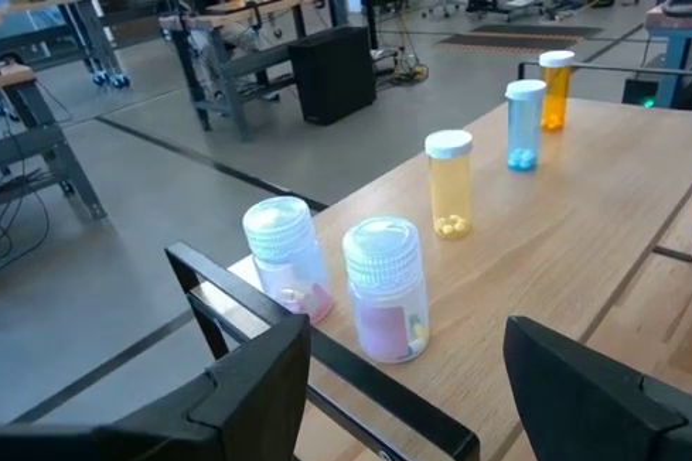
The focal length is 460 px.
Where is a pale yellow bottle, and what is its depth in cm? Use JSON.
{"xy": [449, 143], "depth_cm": 26.0}
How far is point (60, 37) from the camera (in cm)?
490.2
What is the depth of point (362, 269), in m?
0.19
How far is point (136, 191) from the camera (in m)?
2.85
